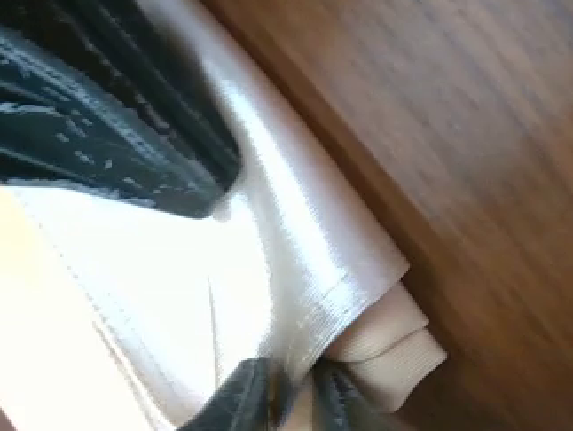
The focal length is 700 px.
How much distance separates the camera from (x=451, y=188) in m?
0.122

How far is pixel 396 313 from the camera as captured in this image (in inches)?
5.02

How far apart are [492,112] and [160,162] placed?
56mm

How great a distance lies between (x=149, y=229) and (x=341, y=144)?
5.3 centimetres

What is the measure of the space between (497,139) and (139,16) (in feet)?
0.201

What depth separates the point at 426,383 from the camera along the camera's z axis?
0.454 feet

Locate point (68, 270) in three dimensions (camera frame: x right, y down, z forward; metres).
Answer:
(-0.058, 0.015, 0.186)

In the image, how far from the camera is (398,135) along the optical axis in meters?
0.125

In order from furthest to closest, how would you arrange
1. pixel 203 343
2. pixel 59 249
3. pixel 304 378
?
pixel 59 249
pixel 203 343
pixel 304 378

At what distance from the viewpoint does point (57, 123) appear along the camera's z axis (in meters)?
0.119

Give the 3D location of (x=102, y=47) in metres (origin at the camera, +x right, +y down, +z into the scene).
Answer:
(-0.028, -0.025, 0.109)

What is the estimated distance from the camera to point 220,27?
137mm

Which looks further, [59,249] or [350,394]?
[59,249]

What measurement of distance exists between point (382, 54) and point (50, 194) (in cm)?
9.8

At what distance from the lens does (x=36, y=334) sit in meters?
0.209

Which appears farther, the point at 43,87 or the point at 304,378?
the point at 304,378

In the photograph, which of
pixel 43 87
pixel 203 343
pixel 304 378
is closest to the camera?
pixel 43 87

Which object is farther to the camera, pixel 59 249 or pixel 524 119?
pixel 59 249

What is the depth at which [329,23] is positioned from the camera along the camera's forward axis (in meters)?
0.126

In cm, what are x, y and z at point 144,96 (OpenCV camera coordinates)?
(-2.3, -1.9, 11.6)

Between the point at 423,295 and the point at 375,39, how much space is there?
47 mm

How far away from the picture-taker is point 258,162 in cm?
13.2

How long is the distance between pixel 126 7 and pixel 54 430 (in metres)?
0.158
